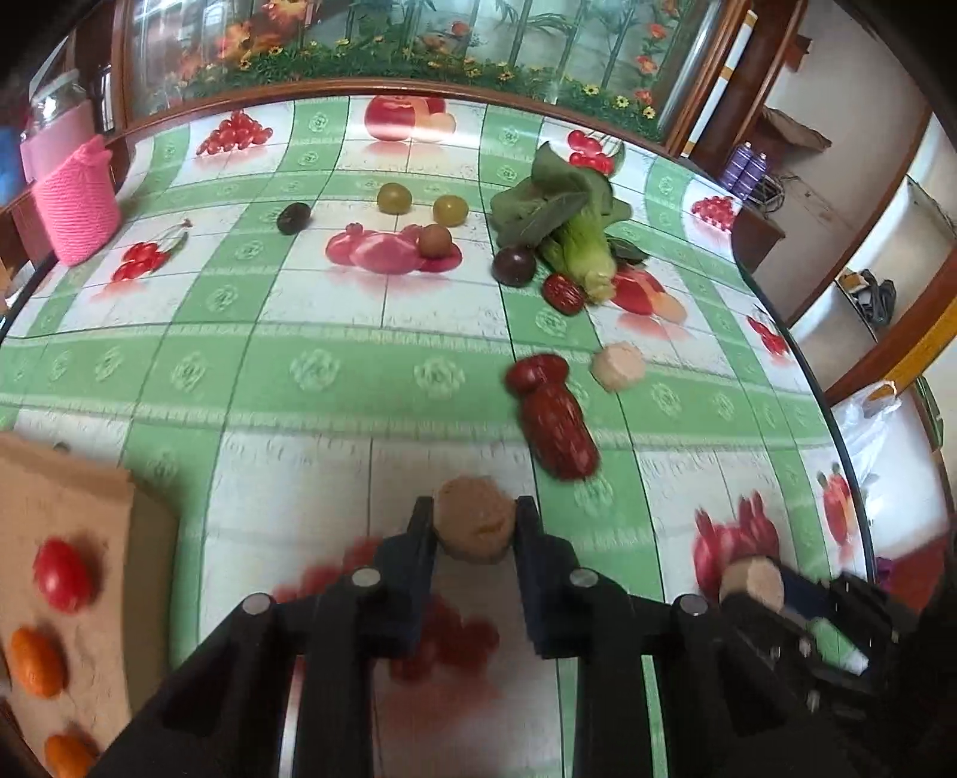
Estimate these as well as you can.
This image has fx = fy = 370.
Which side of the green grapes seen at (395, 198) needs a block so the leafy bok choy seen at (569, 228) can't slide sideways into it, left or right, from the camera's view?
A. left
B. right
B.
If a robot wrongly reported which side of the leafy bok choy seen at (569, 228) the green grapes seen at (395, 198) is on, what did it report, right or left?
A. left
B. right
B.
